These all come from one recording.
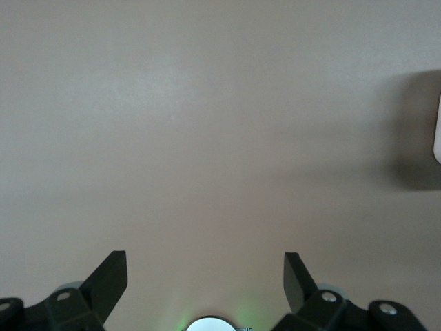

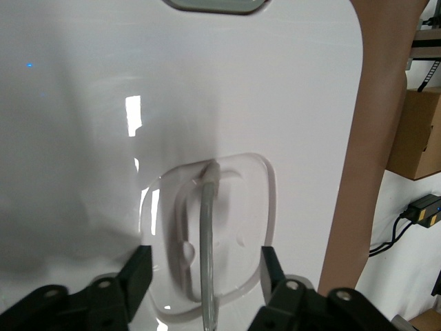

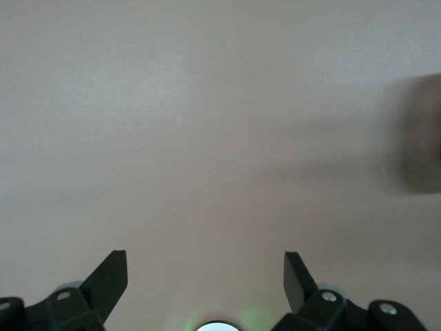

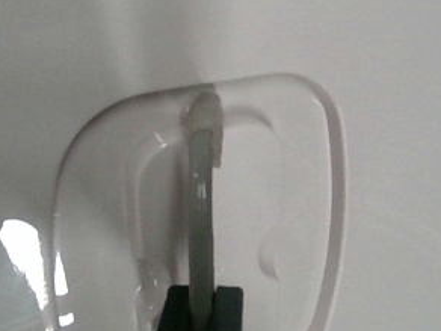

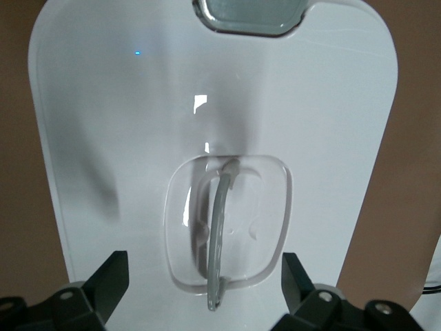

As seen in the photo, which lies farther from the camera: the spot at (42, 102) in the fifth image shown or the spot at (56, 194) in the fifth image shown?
The spot at (56, 194) in the fifth image shown.
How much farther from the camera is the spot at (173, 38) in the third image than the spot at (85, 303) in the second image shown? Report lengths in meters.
0.433 m.
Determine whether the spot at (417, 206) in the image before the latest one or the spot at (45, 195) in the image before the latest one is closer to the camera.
The spot at (45, 195) in the image before the latest one.
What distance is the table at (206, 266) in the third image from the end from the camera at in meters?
0.646 m.
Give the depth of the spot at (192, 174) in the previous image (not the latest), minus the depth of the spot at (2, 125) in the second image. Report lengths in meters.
0.048 m.
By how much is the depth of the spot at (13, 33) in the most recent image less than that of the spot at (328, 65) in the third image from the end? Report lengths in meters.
0.340 m.
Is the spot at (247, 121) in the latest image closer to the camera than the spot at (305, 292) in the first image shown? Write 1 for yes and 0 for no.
0
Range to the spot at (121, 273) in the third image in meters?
0.147 m.
